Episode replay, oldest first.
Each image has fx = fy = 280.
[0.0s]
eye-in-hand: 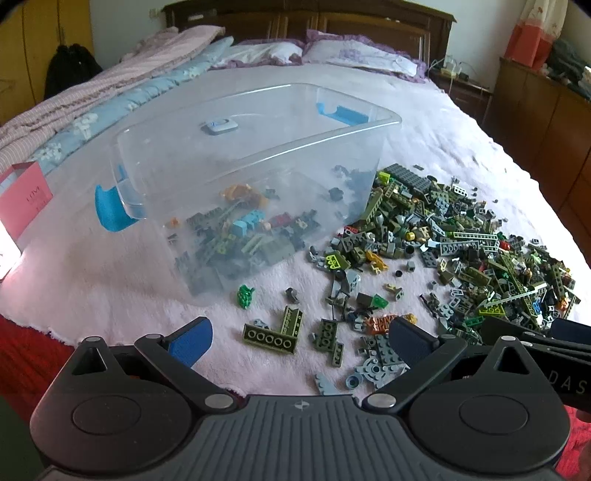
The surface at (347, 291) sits 28 centimetres from the camera.
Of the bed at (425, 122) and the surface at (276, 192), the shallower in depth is the surface at (276, 192).
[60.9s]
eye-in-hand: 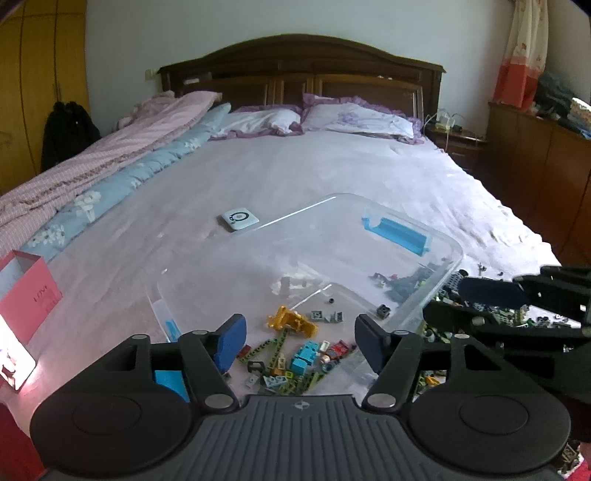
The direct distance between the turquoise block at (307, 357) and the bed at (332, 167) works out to 75 centimetres.
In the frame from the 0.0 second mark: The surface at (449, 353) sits 8 centimetres from the camera.
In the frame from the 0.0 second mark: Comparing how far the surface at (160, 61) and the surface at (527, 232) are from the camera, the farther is the surface at (160, 61).
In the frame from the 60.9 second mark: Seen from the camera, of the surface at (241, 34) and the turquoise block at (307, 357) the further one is the surface at (241, 34).
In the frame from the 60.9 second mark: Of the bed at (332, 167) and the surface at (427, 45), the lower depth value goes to the bed at (332, 167).
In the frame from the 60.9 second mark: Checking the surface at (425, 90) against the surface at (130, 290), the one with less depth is the surface at (130, 290).
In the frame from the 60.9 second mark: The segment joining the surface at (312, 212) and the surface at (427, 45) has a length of 183 centimetres.
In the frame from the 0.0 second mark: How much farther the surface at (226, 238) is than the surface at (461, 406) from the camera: 17 centimetres.
